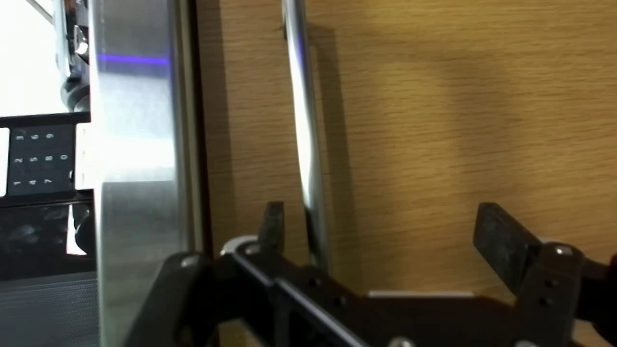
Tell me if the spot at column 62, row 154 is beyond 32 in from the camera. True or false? False.
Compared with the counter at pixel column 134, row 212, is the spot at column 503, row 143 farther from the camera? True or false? True.
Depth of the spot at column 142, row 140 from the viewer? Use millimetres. Roughly 149 mm from the viewpoint.
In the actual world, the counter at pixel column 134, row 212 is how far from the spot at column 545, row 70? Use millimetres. Close to 229 mm.
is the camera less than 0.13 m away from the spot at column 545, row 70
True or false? False.
